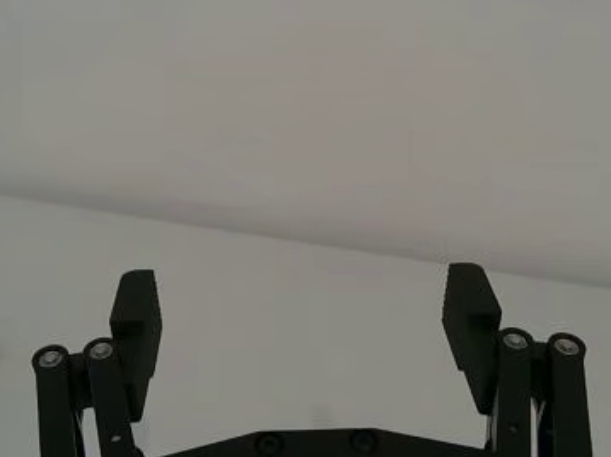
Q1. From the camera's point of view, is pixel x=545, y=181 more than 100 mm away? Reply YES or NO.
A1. YES

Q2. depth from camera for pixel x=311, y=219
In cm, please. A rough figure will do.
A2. 40 cm

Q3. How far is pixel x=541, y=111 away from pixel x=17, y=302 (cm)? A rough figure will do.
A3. 29 cm

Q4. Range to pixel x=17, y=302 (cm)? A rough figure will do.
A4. 35 cm

